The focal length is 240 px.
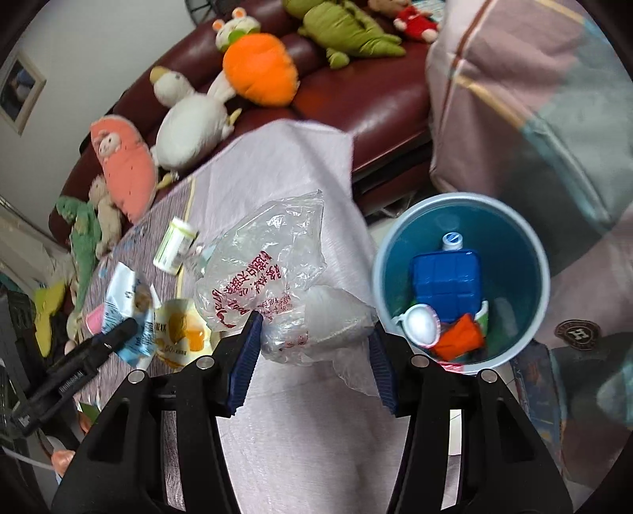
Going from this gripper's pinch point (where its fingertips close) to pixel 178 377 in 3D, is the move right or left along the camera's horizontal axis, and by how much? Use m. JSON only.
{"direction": "left", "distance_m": 0.045}

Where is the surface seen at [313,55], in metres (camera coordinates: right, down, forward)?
(0.001, -0.739, 0.675)

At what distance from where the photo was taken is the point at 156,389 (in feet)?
0.20

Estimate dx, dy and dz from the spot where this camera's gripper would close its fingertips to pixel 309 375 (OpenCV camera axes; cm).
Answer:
(-0.4, 7.5, 7.7)

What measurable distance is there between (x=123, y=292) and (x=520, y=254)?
1.510ft

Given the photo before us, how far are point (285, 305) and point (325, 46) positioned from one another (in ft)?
2.83

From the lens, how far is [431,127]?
1.461ft

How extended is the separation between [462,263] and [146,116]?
119.1cm

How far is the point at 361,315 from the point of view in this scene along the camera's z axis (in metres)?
0.10

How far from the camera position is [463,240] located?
33.2 centimetres

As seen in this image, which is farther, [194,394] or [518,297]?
[518,297]

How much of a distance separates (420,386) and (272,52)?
36.42 inches

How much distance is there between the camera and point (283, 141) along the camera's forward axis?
0.41 metres

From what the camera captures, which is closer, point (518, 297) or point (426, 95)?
point (518, 297)

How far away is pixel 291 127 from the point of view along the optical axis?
448mm

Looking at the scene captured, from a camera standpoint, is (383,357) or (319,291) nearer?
(383,357)

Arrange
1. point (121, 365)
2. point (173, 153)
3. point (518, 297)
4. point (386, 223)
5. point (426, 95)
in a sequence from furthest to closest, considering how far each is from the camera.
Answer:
1. point (386, 223)
2. point (173, 153)
3. point (426, 95)
4. point (121, 365)
5. point (518, 297)

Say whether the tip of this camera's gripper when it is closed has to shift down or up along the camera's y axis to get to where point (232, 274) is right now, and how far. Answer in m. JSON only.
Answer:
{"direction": "up", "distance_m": 0.027}

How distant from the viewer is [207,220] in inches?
15.42

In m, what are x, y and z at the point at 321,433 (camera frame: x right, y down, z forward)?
(0.008, 0.160, 0.175)

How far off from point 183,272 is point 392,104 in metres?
0.56

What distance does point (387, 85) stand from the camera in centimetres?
48.6

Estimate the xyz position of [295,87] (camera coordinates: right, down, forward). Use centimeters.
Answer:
(-5.8, -56.7, 67.9)

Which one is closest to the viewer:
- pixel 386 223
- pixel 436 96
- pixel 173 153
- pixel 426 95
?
pixel 436 96

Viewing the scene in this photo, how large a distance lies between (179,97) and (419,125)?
2.703ft

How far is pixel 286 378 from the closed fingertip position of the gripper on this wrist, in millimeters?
121

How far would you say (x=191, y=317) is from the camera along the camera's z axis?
0.24 meters
